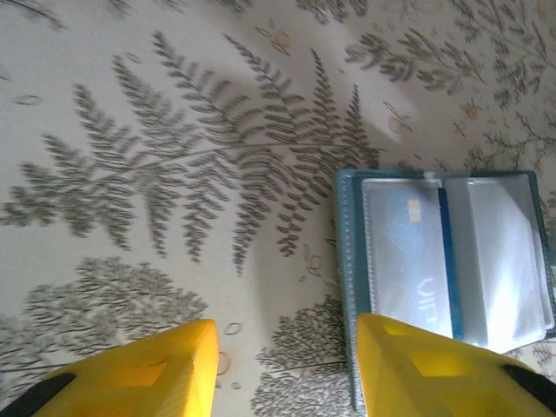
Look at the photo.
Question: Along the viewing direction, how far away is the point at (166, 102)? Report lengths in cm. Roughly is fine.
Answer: Close to 13 cm.

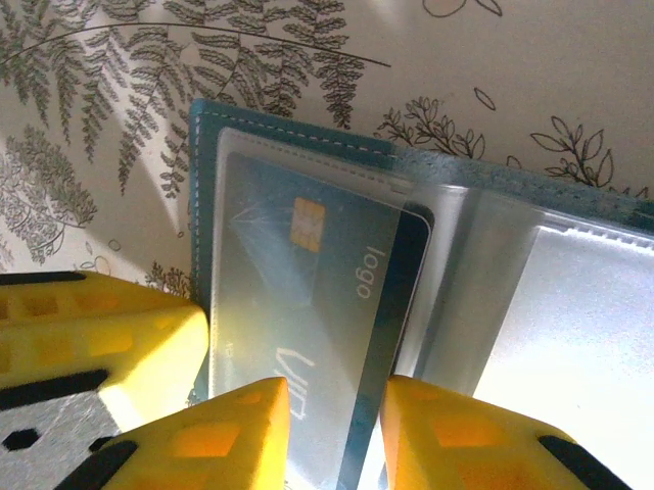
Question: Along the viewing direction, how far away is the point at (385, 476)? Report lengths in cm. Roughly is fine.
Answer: Close to 10 cm.

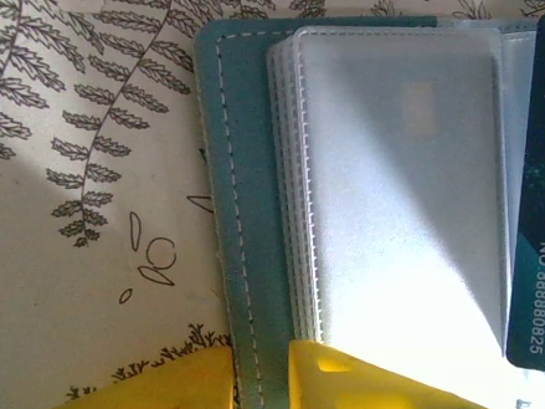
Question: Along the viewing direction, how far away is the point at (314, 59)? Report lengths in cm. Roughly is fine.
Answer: Close to 9 cm.

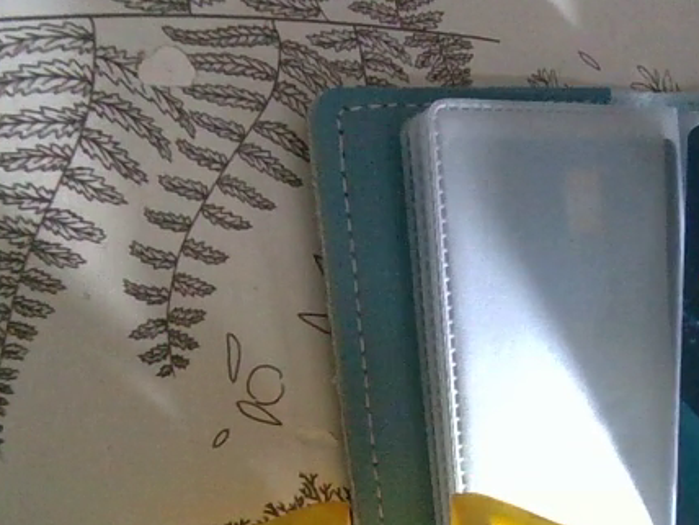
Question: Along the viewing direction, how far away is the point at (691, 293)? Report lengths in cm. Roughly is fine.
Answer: Close to 11 cm.

